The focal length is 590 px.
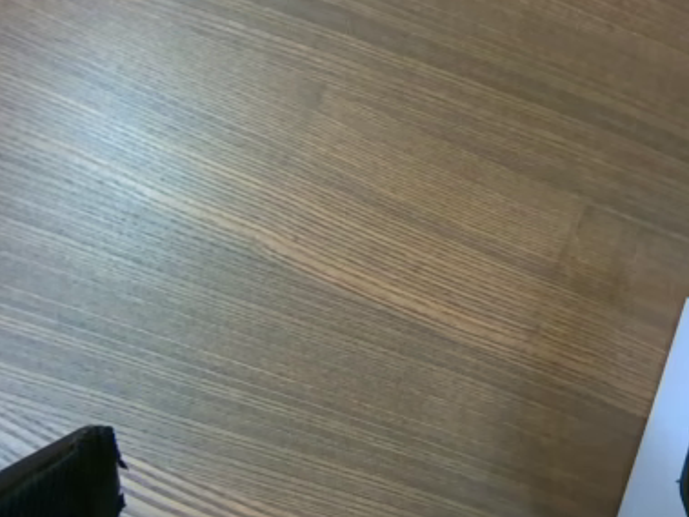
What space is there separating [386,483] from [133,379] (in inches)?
5.63

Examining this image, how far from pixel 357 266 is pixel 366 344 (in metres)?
0.043

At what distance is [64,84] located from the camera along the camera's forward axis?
1.075 feet

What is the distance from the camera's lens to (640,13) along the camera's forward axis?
0.342 m

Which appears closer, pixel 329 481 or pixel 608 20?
pixel 329 481

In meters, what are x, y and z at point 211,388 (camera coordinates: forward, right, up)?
(0.318, -0.068, -0.068)

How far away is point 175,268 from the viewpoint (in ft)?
1.057

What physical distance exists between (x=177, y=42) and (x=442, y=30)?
0.149 meters

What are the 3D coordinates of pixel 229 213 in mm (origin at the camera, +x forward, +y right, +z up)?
(325, -61, 24)

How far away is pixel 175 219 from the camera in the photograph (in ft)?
1.063

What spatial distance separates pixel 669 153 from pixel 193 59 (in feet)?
0.925

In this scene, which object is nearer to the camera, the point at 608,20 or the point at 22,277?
the point at 22,277

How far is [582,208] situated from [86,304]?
0.908 feet

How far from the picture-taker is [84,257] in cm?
32.1

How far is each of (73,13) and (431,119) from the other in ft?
0.665

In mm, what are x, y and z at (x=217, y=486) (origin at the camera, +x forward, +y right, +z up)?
(315, -65, -118)

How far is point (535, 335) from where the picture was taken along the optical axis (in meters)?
0.325

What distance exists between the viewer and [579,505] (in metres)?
0.319

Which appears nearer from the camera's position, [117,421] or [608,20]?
[117,421]

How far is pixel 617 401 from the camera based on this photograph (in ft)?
1.062

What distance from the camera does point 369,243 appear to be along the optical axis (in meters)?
0.326
